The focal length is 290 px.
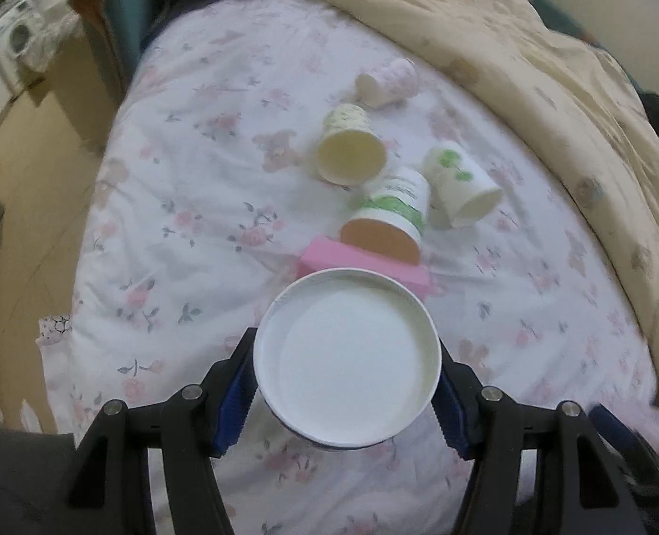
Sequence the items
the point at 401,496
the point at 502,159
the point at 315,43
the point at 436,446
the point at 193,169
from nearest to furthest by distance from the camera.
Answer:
1. the point at 401,496
2. the point at 436,446
3. the point at 193,169
4. the point at 502,159
5. the point at 315,43

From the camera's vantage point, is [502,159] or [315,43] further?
[315,43]

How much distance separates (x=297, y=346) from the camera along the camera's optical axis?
7.6 centimetres

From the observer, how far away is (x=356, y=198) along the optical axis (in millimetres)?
291

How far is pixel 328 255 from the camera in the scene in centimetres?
21.6

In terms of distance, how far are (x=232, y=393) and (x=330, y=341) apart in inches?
1.30

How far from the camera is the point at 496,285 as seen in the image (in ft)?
0.931

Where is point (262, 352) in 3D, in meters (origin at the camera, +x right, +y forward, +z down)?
(-0.018, 0.075, 0.023)

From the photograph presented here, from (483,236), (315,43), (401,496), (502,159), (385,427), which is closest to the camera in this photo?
(385,427)

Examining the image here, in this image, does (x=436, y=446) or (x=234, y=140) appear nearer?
(x=436, y=446)

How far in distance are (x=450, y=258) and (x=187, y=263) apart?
0.258 meters

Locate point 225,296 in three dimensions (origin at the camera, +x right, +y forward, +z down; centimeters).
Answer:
(-9.0, 23.8, 2.5)

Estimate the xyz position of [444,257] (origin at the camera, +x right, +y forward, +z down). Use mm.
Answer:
(118, 284, -10)

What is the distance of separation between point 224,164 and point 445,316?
274 millimetres

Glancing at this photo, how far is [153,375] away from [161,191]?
0.178 m

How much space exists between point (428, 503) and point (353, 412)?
226 millimetres

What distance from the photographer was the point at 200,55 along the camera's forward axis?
0.324 metres

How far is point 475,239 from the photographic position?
302 mm

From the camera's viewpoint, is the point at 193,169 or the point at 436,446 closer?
the point at 436,446

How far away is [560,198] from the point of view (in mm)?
334

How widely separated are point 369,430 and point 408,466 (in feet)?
0.651

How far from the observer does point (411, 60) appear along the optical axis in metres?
0.406

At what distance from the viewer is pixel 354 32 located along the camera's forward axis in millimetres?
420
